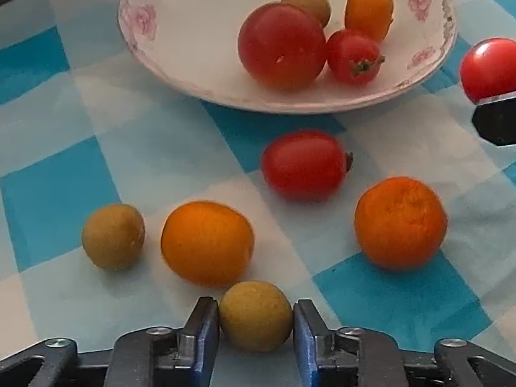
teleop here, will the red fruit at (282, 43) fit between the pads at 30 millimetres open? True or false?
False.
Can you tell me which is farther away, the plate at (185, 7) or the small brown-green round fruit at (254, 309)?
The plate.
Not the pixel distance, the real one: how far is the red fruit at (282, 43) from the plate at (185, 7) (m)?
0.094 metres.
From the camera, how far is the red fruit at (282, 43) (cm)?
20.1 centimetres.
